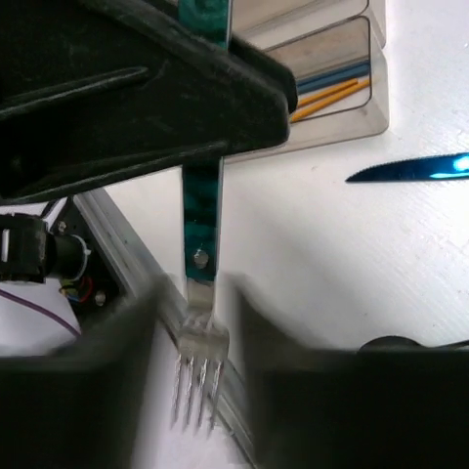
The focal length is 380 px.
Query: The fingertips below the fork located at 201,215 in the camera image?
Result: Yes
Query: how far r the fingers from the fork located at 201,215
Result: Around 4.2 cm
